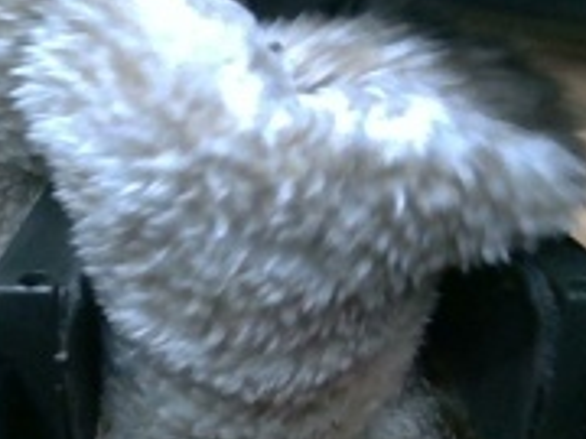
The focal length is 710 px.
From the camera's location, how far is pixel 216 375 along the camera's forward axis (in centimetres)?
7.8

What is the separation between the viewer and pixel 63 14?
0.245ft

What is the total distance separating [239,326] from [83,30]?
3.7 centimetres

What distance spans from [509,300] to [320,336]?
0.02 meters

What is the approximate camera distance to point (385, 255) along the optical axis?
0.260ft

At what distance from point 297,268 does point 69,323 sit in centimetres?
2.5

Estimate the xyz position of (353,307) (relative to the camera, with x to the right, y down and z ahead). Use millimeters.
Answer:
(6, 10, 81)

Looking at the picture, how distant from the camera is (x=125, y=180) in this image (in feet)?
0.24

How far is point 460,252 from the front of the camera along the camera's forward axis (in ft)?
0.27

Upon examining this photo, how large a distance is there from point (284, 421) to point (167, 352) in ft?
0.05

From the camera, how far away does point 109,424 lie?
8.2 cm

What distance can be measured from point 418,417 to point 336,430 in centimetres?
1.5

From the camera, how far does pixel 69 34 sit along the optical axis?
0.07m

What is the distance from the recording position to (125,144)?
0.244 ft

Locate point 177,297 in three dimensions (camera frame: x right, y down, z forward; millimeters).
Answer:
(-13, 9, 77)

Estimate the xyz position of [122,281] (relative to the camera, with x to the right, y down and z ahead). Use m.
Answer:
(-0.019, 0.007, 0.077)

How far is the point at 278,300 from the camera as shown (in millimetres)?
78
